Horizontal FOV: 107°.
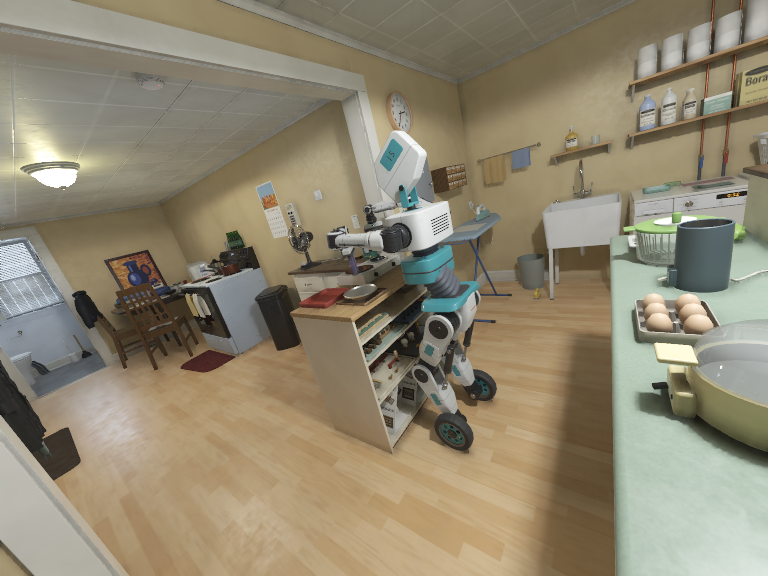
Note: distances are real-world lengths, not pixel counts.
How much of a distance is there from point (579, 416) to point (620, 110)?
2.592 metres

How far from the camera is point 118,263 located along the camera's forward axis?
4.288 meters

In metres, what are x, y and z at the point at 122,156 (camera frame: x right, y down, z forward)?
(-2.066, -1.039, 2.270)

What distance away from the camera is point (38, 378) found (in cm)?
449.2

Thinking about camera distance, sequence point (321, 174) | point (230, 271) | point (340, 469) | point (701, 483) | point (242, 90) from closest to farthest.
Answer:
1. point (701, 483)
2. point (340, 469)
3. point (242, 90)
4. point (321, 174)
5. point (230, 271)

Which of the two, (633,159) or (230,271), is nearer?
(633,159)

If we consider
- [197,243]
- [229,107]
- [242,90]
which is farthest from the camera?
[197,243]

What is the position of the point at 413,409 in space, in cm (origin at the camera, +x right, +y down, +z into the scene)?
(18.7, 77.0, 182.1)

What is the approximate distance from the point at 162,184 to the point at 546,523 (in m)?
4.690

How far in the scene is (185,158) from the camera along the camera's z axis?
2741mm

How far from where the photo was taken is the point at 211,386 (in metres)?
2.867

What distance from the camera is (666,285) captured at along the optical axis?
2.705ft

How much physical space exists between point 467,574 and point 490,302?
2408 mm

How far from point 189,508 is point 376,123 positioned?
262.4 cm

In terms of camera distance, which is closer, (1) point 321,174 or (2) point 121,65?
(2) point 121,65

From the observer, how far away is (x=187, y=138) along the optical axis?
2.245 m

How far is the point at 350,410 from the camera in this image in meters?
1.680

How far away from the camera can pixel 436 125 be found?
2718 mm

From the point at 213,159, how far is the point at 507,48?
119.51 inches

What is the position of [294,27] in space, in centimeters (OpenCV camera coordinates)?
(-46.4, -134.9, 148.8)

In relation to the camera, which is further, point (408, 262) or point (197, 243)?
point (197, 243)

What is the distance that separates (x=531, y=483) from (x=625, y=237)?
1179mm

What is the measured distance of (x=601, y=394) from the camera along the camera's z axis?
1.641 m
